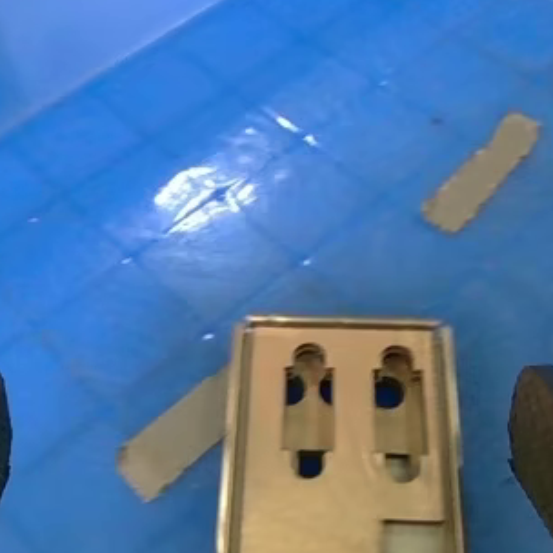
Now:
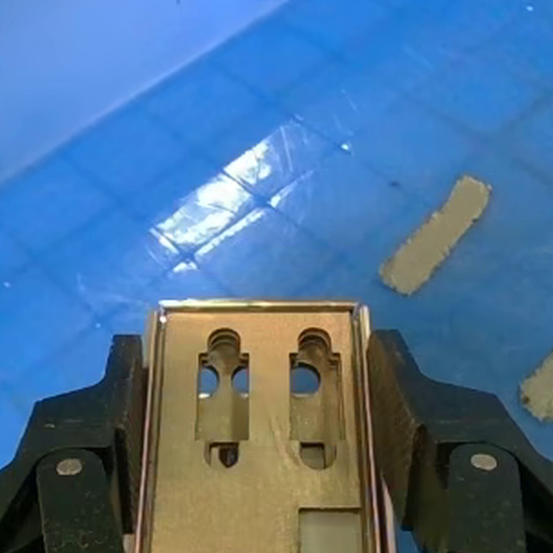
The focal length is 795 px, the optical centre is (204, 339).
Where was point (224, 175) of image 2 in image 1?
[259, 112]
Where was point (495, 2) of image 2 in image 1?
out of view
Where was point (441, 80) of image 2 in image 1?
[484, 18]
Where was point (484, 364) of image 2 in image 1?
[534, 304]
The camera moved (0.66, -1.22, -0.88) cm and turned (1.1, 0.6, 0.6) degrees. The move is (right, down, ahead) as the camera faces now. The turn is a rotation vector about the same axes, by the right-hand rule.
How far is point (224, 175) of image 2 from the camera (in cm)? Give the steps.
Same point in image 1: (259, 112)
Lens distortion: small
Corrected for the turn = (259, 112) rotated by (-1.1, -0.6, -0.6) degrees = (248, 128)
Disparity in y = 128 − 175 = -47 px
Pixels from centre = 128 − 339 = -211 px
Depth = (focal length × move down − pixels from centre × move ahead) / disparity = (795 × (-1.22) − (-211) × (-0.88)) / (-47) = (-969.9 − 185.68) / (-47) = -1155.58 / (-47) = 24.6 cm
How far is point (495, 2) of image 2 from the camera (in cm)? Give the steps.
Same point in image 1: out of view, so can't triangulate
Depth by eye ≈ 27.6 cm
